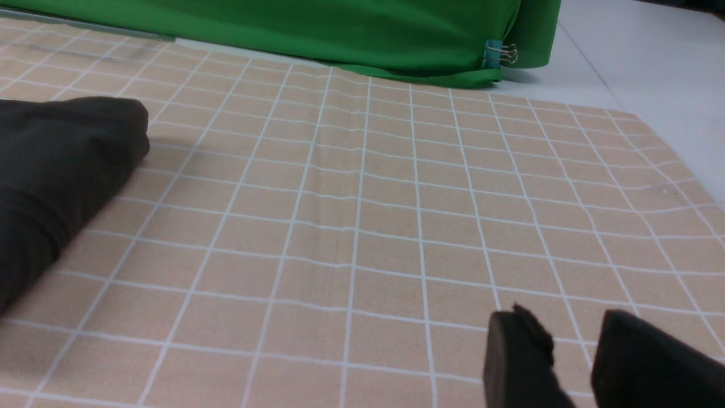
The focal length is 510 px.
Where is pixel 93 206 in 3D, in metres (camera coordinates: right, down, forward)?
(-0.181, -0.004, 0.335)

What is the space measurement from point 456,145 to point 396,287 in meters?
0.207

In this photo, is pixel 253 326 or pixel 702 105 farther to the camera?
pixel 702 105

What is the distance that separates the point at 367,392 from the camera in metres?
0.267

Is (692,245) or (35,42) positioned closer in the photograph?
(692,245)

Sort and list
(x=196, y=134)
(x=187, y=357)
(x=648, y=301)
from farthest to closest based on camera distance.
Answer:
(x=196, y=134) → (x=648, y=301) → (x=187, y=357)

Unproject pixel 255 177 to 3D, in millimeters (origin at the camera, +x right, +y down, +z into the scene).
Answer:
(-95, -29, 416)

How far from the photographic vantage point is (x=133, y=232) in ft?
1.131

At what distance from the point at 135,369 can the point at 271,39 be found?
0.435m

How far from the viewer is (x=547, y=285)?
0.351m

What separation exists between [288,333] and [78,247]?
0.150m

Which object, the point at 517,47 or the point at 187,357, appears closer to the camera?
the point at 187,357

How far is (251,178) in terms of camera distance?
1.356ft

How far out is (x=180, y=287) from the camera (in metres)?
0.313

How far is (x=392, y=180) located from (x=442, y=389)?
0.665 feet

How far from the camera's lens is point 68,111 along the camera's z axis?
35.8 centimetres

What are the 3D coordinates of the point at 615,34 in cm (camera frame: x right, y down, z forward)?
(42.6, -31.4, 90.5)

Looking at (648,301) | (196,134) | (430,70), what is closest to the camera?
(648,301)

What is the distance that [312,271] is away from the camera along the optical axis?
1.111 ft

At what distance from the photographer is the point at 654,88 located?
2.296ft

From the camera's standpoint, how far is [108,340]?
10.88 inches

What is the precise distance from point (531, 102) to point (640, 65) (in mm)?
288

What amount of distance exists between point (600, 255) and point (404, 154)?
0.612ft
